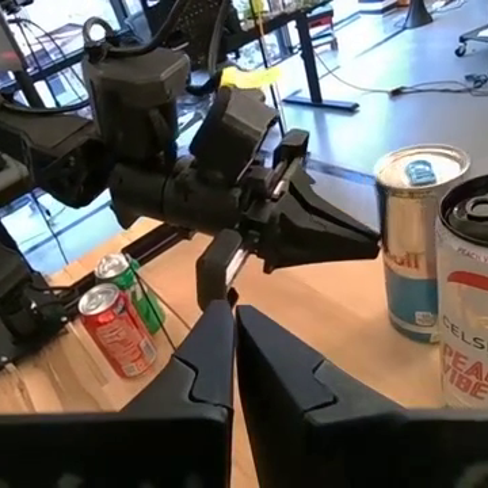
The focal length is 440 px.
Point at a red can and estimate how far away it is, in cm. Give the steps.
Position in the image: (113, 324)
Endpoints: (91, 289), (143, 371)
Size in the image = sqrt((143 - 91)^2 + (371 - 289)^2) = 97 px
Physical size ≈ 12.9 cm
Distance from the camera = focal length * physical size / size in the image = 440 * 12.9 / 97 = 58.5 cm
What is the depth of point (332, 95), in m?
3.34
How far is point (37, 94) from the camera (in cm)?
139.2
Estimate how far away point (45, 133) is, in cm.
37.4
